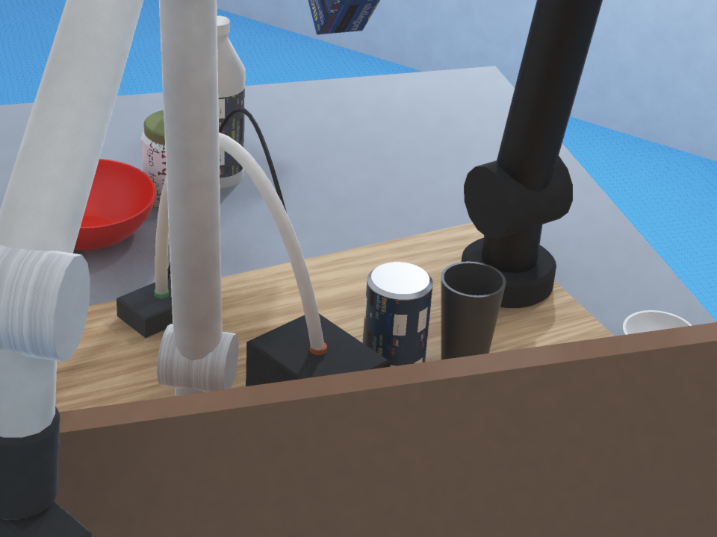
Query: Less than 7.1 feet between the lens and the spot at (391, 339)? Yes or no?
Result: yes
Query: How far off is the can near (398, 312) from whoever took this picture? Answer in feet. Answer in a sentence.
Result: I'd say 4.8 feet.
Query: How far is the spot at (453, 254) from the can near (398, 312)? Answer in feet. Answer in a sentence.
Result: It's about 1.0 feet.
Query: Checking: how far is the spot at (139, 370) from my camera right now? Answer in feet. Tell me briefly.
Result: About 5.0 feet.
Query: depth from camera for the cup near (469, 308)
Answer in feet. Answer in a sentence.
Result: That's 4.8 feet.
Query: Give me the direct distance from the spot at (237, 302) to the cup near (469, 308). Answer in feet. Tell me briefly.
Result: 1.0 feet
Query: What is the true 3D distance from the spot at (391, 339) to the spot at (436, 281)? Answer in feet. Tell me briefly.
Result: About 0.8 feet apart.
